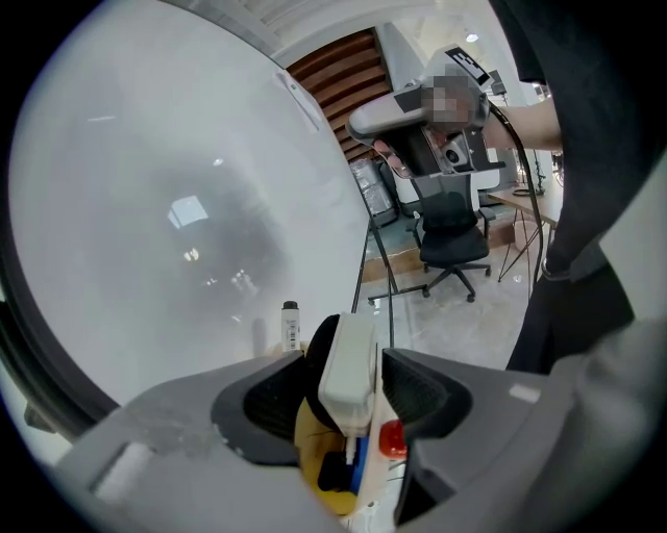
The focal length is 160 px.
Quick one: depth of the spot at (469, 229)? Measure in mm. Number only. 1064
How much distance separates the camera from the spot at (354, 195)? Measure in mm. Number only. 796
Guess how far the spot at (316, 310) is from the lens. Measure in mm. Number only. 258
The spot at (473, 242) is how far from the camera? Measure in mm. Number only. 965
